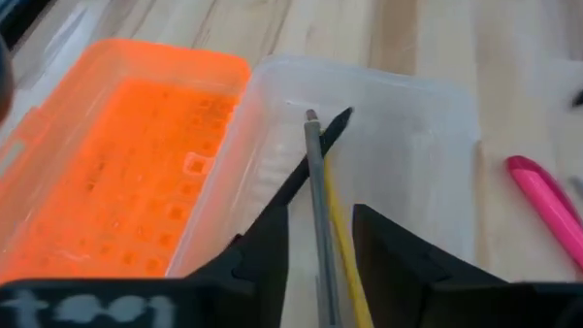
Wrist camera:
The camera's distance to the grey pencil at (317, 212) comes out to 7 inches.
The estimated distance from the dark pen at (294, 182) to the yellow pencil at (343, 243) is 2 inches.
Of the spot at pixel (398, 61) and the yellow pencil at (343, 243), the more distant from the viewpoint is the spot at pixel (398, 61).
